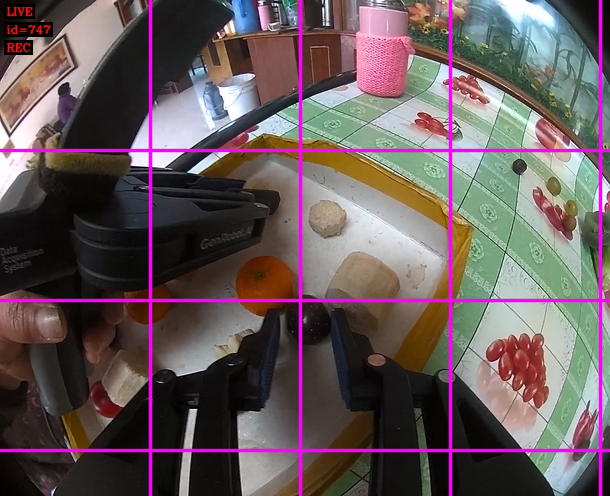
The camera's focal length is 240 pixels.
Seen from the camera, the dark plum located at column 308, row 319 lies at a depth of 4 inches.
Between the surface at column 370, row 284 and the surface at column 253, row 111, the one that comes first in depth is the surface at column 370, row 284.
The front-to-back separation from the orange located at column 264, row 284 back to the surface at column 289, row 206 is 2 inches.
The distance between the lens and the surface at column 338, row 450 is 3 inches.
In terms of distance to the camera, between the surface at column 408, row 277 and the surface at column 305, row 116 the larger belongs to the surface at column 305, row 116.
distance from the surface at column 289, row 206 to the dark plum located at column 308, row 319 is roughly 4 inches
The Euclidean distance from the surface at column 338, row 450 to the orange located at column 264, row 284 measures 4 inches.
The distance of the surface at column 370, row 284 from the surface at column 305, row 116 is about 9 inches.
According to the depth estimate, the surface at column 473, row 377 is 4 inches from the camera.
